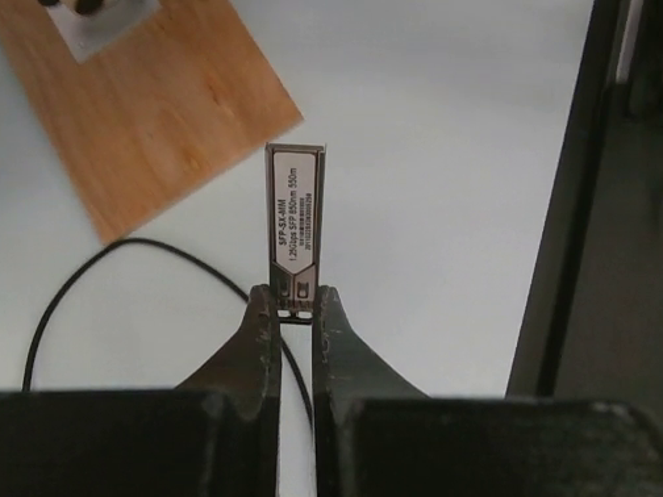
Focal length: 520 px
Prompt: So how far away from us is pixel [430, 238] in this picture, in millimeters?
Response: 455 mm.

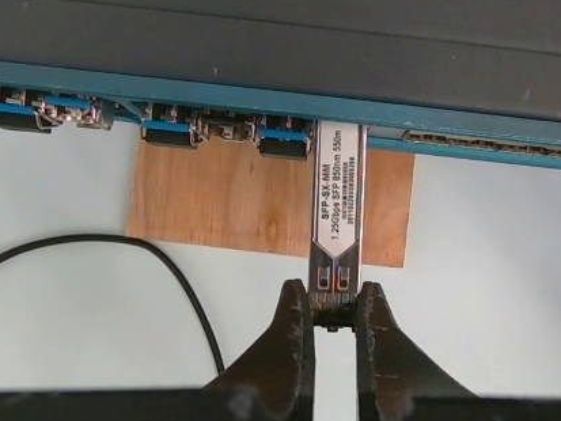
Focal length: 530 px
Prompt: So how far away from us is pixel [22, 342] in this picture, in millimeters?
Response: 436 mm.

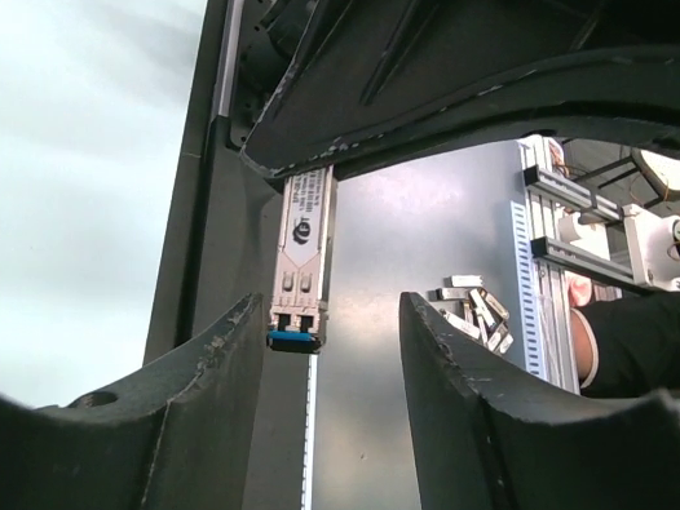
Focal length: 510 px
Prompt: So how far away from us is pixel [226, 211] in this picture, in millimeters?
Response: 475 mm.

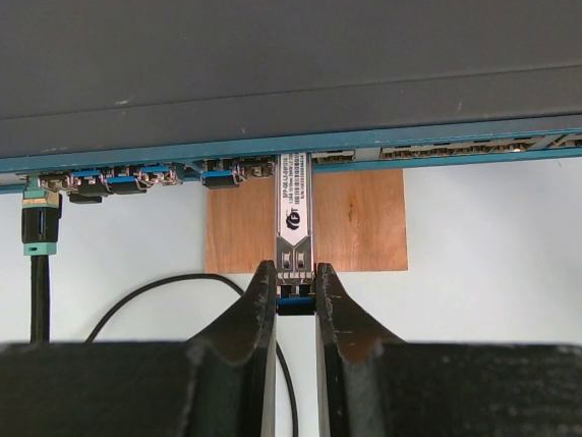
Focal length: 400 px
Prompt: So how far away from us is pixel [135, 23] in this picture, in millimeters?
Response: 154 mm.

